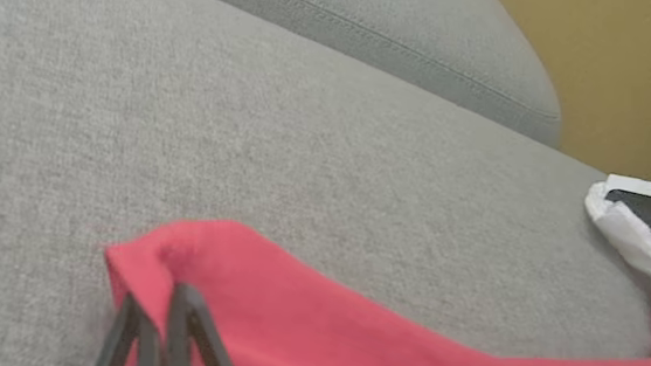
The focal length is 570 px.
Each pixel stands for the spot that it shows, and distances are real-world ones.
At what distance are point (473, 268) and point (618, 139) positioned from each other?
20.62 inches

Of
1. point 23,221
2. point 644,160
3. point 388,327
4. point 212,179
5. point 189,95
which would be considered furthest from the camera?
point 644,160

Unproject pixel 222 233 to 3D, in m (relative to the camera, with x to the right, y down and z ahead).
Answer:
(-0.023, 0.011, 0.133)

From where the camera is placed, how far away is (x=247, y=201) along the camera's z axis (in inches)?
6.51

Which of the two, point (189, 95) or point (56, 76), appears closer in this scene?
point (56, 76)

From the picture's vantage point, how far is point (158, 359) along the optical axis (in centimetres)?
8.0

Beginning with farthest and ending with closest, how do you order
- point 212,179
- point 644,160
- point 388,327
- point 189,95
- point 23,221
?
1. point 644,160
2. point 189,95
3. point 212,179
4. point 388,327
5. point 23,221

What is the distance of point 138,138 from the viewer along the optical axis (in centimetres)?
15.8

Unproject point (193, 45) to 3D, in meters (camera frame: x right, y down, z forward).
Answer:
(-0.050, -0.054, 0.222)

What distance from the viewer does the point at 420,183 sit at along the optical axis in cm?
23.7

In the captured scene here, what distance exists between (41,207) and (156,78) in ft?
0.26

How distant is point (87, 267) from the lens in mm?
117

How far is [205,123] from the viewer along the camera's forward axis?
18.3cm

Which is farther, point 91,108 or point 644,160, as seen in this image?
point 644,160

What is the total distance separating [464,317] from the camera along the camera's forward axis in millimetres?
186

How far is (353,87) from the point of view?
0.28 m

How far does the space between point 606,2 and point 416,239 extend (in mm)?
628

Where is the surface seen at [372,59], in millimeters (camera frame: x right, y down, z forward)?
(35, -101, 515)

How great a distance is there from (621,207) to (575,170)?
0.08m

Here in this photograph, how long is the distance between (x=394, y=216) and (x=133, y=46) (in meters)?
0.11

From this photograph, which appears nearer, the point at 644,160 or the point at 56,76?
the point at 56,76

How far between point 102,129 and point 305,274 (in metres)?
0.07

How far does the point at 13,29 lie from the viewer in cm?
16.3
